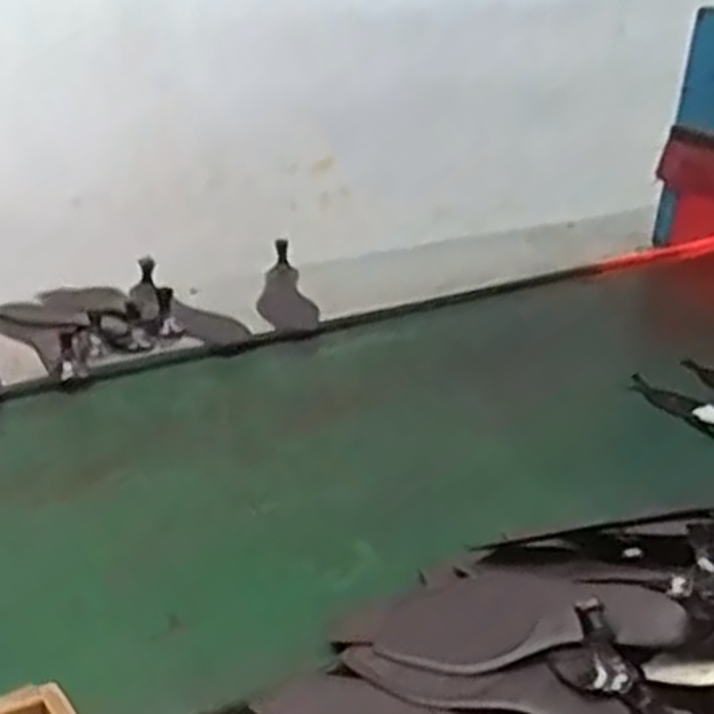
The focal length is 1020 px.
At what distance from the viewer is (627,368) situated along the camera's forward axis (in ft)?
4.125

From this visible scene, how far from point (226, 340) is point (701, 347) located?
0.597m

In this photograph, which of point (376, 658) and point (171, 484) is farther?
point (171, 484)

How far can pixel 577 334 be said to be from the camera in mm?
1276

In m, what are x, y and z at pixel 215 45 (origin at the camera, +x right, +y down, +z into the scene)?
(-0.297, -0.636, 2.160)

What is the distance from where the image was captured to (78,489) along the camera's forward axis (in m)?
0.994

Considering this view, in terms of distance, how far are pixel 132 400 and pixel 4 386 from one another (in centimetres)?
14.3

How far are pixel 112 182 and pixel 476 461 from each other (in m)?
1.220

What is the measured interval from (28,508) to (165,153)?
1191mm

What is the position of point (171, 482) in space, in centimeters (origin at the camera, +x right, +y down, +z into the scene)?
(-18.8, 12.8, 101.5)

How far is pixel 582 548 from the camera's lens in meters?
0.829

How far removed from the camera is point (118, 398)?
1137 mm

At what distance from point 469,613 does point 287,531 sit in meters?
0.197

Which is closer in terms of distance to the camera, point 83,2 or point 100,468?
point 100,468

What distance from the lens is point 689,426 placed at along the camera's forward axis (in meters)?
1.140

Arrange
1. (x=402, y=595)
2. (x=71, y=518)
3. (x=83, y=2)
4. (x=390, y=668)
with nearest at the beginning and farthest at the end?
(x=390, y=668), (x=402, y=595), (x=71, y=518), (x=83, y=2)

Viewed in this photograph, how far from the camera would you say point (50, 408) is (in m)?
1.091

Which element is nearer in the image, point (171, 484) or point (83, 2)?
point (171, 484)

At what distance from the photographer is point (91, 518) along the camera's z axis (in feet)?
3.144

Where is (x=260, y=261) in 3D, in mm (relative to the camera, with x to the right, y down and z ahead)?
(-201, -191, 2109)

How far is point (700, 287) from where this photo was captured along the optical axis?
1.352m

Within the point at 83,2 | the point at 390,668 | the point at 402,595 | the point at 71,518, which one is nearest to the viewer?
the point at 390,668

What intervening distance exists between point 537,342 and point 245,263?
0.937 metres
